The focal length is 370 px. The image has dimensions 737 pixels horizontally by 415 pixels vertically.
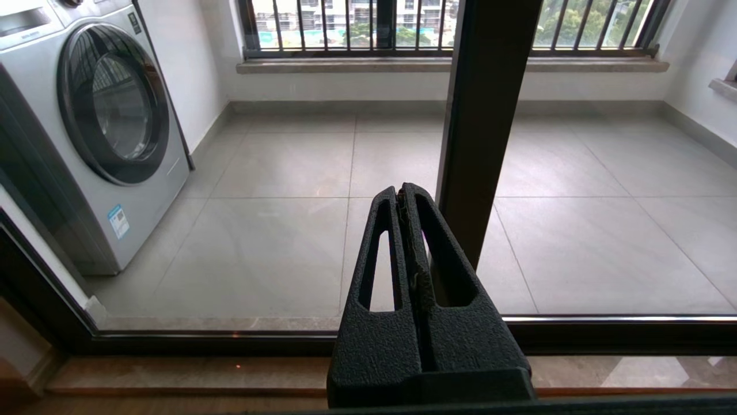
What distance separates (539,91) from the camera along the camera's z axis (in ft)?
6.96

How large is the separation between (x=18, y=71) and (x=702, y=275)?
6.605 feet

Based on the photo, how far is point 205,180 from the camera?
1.58 meters

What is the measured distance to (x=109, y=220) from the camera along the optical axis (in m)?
1.08

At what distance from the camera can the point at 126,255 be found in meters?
1.16

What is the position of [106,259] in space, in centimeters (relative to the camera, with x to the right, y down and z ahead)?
(-80.3, 15.0, 112.5)

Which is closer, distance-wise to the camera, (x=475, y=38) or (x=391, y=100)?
(x=475, y=38)

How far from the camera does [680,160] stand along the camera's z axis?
1.73 m

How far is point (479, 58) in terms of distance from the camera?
1.733 feet

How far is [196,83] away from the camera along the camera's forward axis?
1698 millimetres

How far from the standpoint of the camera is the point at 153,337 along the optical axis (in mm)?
974

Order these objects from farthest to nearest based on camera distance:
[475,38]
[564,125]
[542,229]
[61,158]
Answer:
[564,125] → [542,229] → [61,158] → [475,38]

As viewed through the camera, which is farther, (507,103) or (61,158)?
(61,158)

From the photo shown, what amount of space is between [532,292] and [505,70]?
0.86 m

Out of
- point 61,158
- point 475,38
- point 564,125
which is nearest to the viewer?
point 475,38

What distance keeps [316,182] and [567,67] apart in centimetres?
158.9

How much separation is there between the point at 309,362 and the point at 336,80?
1.56 m

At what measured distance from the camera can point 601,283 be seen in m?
1.21

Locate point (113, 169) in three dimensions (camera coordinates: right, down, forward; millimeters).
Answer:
(-742, -119, 1069)

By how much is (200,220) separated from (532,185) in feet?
4.50

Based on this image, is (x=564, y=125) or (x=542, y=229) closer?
(x=542, y=229)

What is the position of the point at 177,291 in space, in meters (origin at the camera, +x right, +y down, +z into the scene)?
(-0.602, 0.259, 1.163)

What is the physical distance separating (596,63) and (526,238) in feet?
4.41
